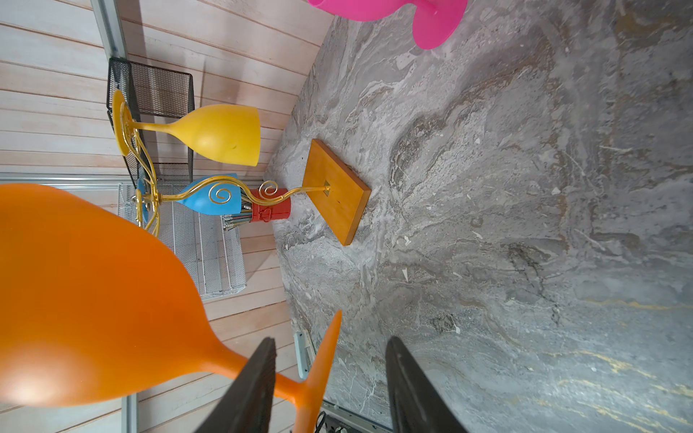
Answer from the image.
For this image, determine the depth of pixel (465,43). 0.274m
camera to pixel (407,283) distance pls 0.368m
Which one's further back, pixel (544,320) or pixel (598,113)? pixel (544,320)
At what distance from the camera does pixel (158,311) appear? 0.105m
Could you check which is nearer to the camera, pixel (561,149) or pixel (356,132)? pixel (561,149)
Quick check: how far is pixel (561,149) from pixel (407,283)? 0.235m
